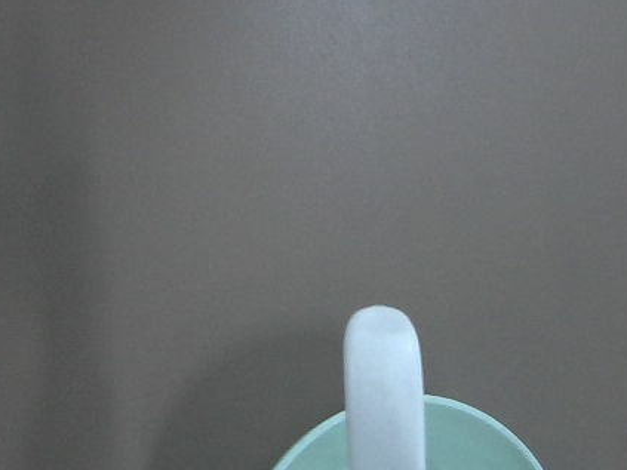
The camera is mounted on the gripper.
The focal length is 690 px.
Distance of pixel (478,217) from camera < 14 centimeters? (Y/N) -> N
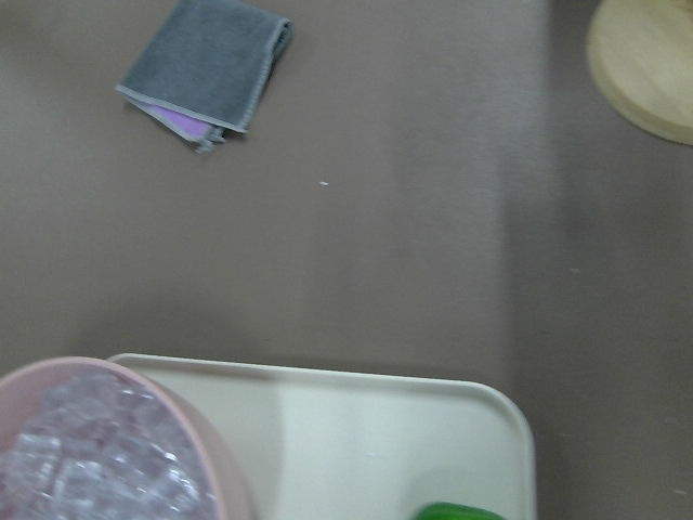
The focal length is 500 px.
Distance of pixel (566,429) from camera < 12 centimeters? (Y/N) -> N
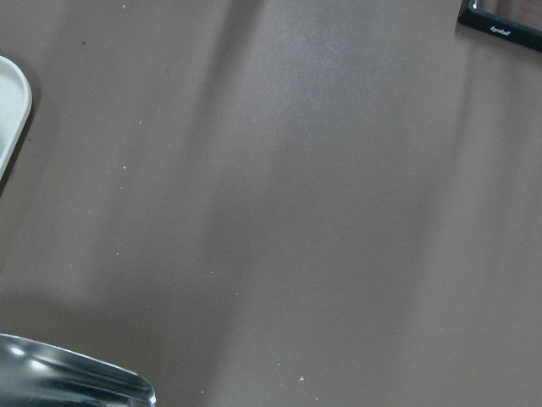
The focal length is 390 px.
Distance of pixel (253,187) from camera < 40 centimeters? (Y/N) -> Y
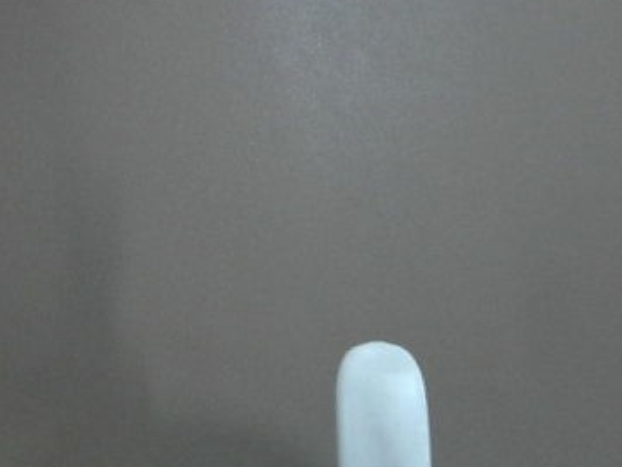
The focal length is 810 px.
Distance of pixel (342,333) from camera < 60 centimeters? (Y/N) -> Y
